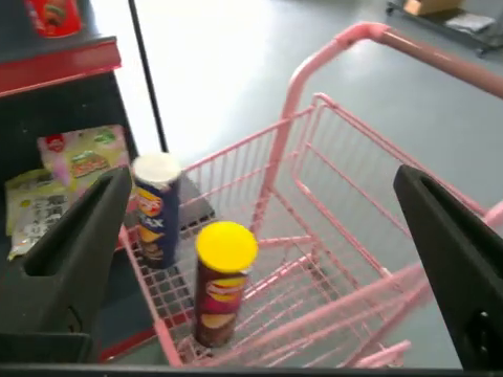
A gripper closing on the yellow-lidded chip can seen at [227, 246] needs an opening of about 0.058 m.
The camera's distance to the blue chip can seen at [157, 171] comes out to 0.483 m.
